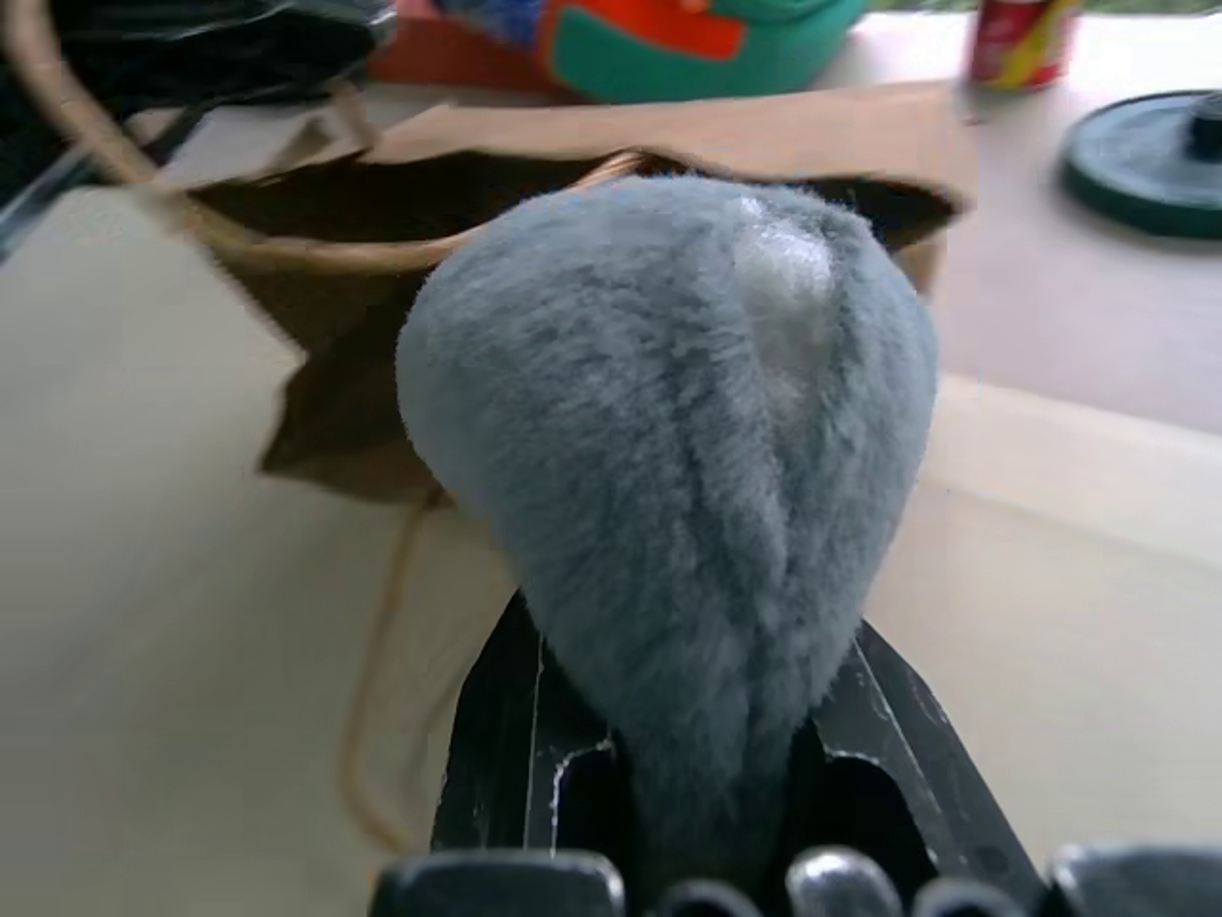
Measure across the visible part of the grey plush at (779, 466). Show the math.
True span ≈ 4.0 cm
Edge pixels: (529, 601), (937, 383)
Span in pixels = √((937 - 529)² + (601 - 383)²) = 463 px
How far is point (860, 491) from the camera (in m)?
0.060
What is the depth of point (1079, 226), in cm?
32.3
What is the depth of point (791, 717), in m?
0.058
